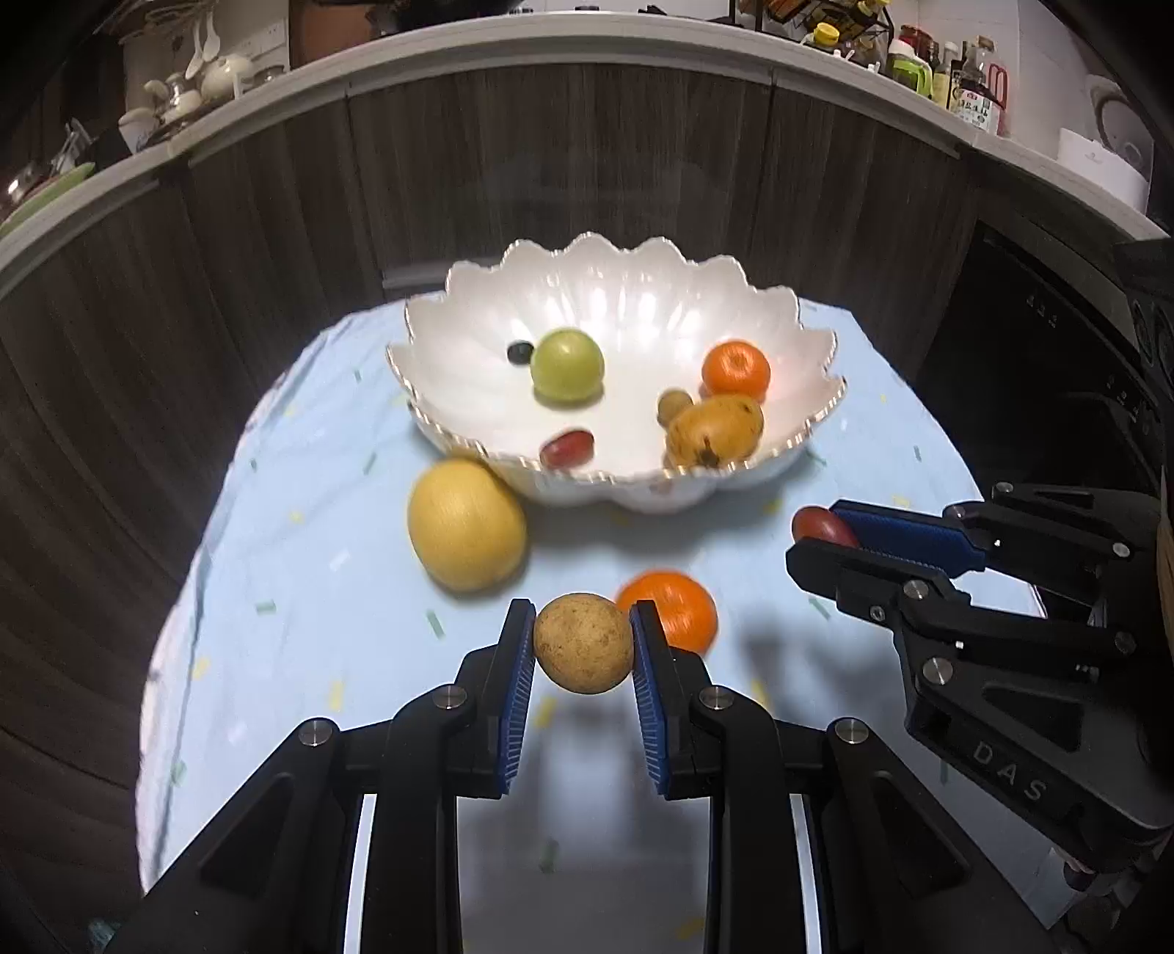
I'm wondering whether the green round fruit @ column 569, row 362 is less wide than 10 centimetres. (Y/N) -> Y
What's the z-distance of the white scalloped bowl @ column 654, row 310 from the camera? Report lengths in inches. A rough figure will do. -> 14
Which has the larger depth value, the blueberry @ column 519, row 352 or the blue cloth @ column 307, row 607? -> blueberry
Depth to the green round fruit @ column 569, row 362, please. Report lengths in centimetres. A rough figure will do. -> 27
